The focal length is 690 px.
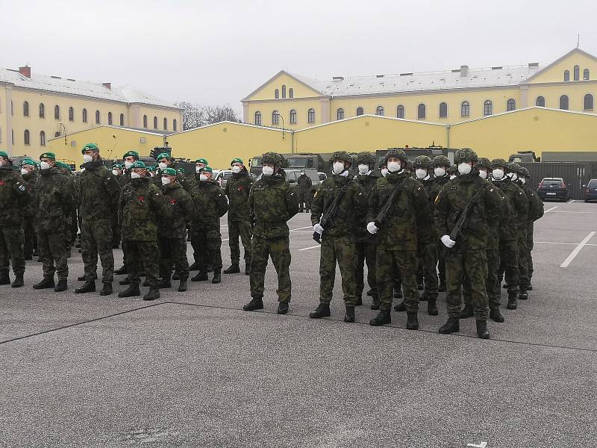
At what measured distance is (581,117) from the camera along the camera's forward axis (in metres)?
49.8

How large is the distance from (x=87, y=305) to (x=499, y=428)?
597 cm

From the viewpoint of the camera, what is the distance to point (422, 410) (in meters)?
5.10

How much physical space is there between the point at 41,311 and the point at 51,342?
5.47ft

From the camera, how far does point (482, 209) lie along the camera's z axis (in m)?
7.55

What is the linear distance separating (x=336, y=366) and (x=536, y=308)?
153 inches

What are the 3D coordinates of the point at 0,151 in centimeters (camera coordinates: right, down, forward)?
(-466, -113, 1080)

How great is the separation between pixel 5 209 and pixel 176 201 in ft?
8.74

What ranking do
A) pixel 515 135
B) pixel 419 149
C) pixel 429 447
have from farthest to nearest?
1. pixel 515 135
2. pixel 419 149
3. pixel 429 447

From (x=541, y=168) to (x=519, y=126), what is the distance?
9.50m

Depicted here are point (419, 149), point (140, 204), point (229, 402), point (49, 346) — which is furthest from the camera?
point (419, 149)

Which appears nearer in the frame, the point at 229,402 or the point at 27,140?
the point at 229,402

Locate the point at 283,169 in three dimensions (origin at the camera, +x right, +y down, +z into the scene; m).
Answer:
(-0.20, -0.70, 8.91)

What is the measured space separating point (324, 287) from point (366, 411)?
3.31 meters

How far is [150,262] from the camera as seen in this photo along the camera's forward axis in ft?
31.6

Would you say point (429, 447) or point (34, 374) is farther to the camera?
point (34, 374)

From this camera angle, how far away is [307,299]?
374 inches

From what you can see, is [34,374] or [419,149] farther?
[419,149]

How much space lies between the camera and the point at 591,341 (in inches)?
283

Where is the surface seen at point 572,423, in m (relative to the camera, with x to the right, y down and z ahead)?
(1.92, 1.40, 4.83)

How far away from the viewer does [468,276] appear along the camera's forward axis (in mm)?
7676

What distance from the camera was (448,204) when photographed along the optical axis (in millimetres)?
7750

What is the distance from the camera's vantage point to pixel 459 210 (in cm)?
764
